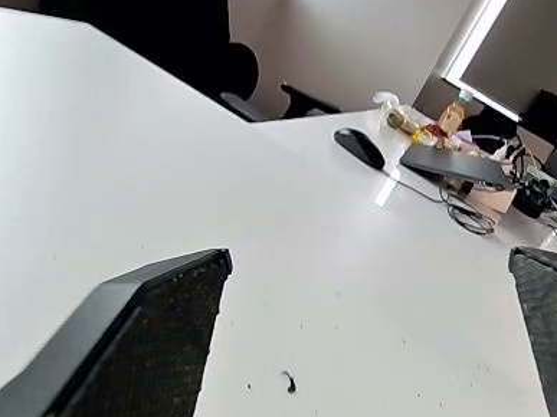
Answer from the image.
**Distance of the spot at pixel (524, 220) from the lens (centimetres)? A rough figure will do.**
Somewhere near 97 centimetres.

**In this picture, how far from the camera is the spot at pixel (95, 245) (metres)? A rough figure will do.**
Close to 0.27 metres.

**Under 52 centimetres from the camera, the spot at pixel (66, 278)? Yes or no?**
yes

